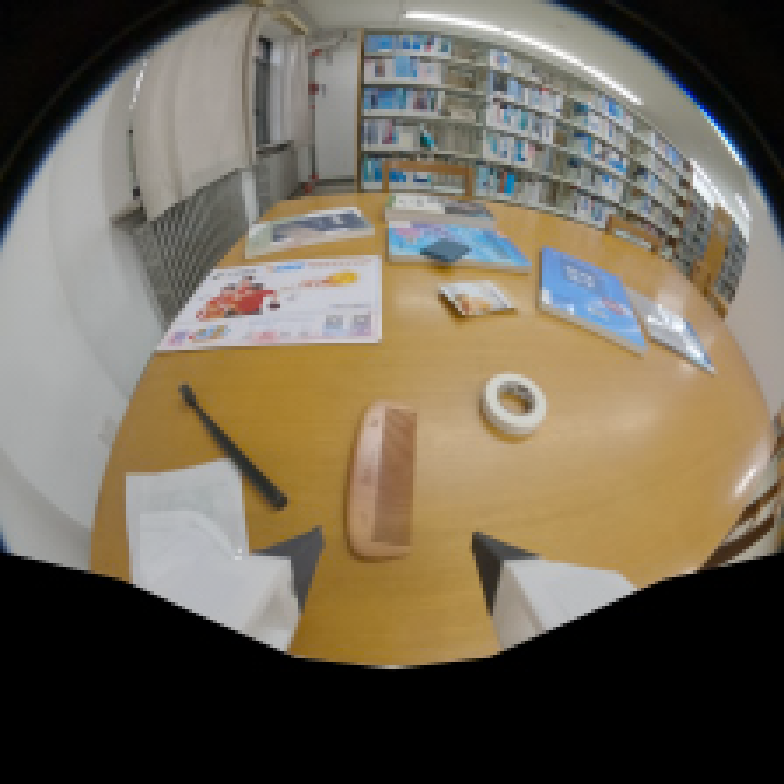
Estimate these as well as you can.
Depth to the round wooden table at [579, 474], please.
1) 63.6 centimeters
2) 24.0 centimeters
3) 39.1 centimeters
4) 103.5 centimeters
2
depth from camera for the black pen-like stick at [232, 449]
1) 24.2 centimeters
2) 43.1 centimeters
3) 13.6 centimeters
1
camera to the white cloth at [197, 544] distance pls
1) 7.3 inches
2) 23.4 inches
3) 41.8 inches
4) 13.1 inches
1
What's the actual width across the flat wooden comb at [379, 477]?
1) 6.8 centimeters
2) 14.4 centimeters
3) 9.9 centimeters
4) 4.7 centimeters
4
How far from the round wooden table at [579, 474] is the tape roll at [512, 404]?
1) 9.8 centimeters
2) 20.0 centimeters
1
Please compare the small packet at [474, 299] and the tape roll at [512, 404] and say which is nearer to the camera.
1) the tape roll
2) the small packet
1
